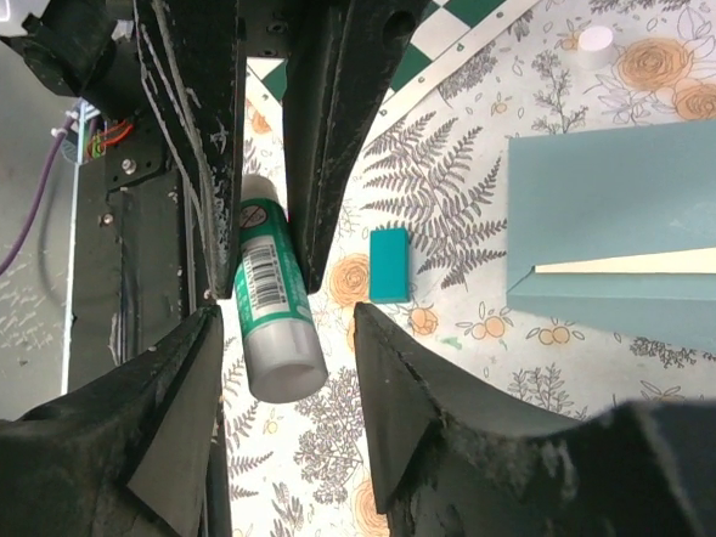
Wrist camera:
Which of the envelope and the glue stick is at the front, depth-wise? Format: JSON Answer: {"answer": "glue stick"}
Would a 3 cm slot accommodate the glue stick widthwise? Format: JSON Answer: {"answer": true}
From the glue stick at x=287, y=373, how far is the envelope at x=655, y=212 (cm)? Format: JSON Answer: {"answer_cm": 28.5}
